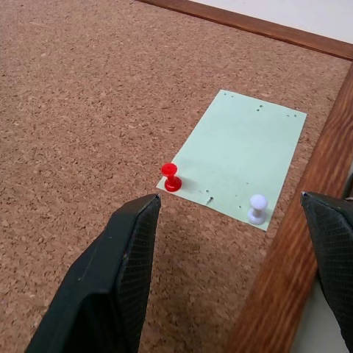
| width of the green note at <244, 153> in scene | 1.9 in |
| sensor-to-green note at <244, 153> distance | 5.4 in |
